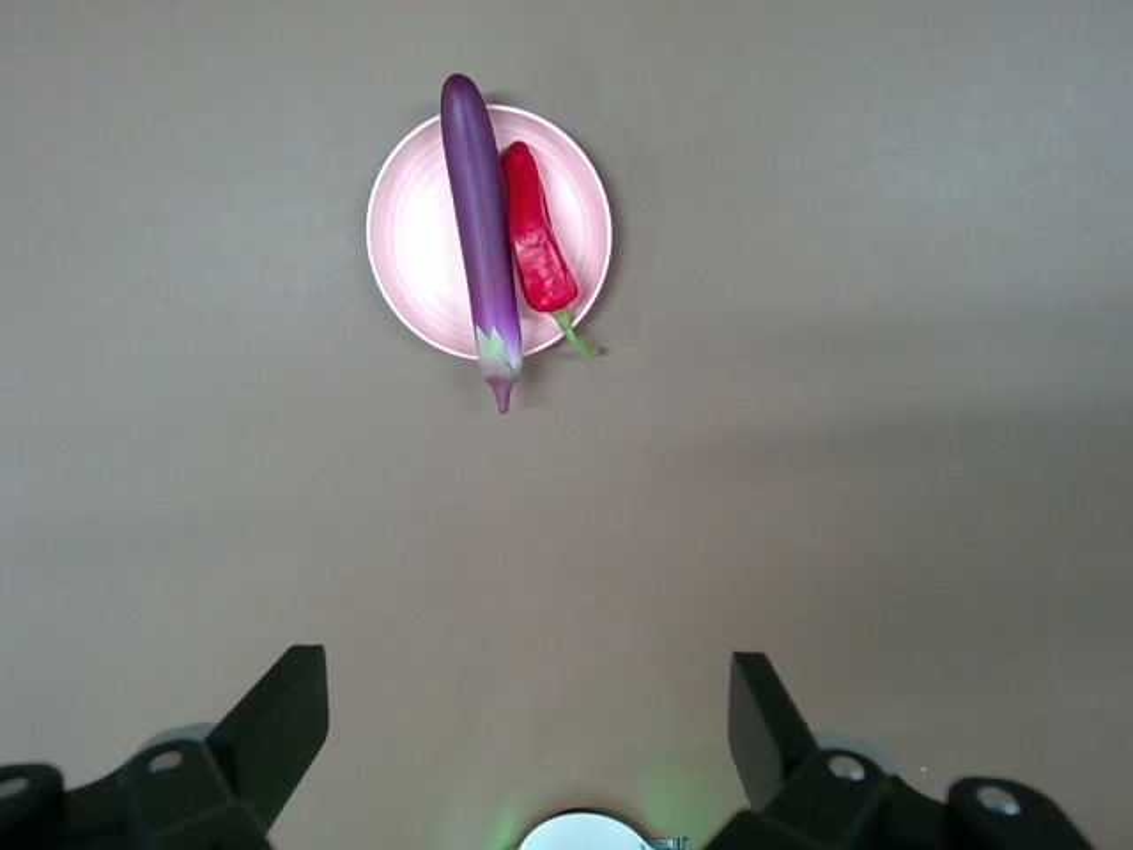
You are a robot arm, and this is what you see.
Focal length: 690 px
Tell me whether the red chili pepper needs to go down or up in the image to reach the purple eggplant.
Answer: Up.
Considering only width, is the purple eggplant too wide to pass between fingers opened to 1 centimeter? (Y/N)
Answer: Y.
